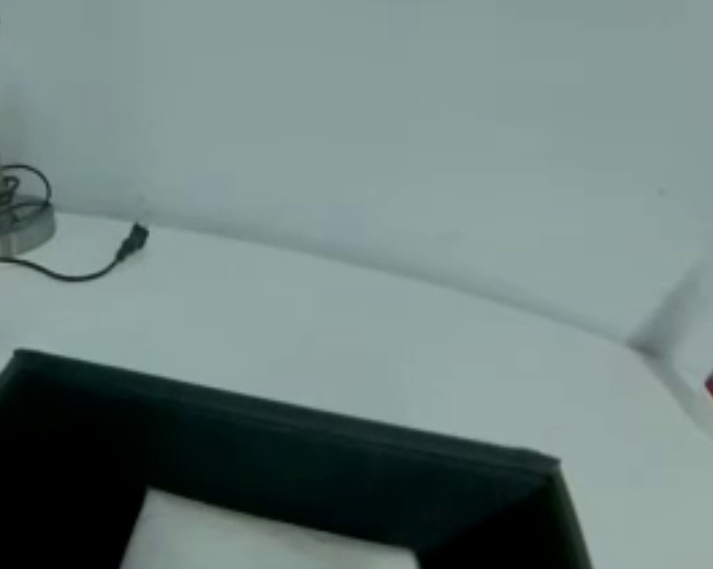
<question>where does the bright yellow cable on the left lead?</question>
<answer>The cable on the left is black, not yellow, and it runs out of frame at the left edge.</answer>
<question>Which is nearer to the camera, would you say: pixel (337, 405) or the box at pixel (220, 437)?</question>
<answer>box at pixel (220, 437)</answer>
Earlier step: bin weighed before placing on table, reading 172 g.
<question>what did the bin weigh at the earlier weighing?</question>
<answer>172 g</answer>
<question>How far from the camera would you say pixel (96, 350) is in millimetres? Roughly is fine. Just the number.</question>
<answer>255</answer>
<question>From the camera's point of view, how much farther is pixel (210, 177) than pixel (435, 391) in millimetres? Roughly is fine. Just the number.</question>
<answer>153</answer>
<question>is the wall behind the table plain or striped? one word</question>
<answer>plain</answer>
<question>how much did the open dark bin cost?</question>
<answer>can't tell from the photo</answer>
<question>What's the depth of pixel (28, 258) in this frame in millimetres? Roughly is fine. Just the number.</question>
<answer>341</answer>
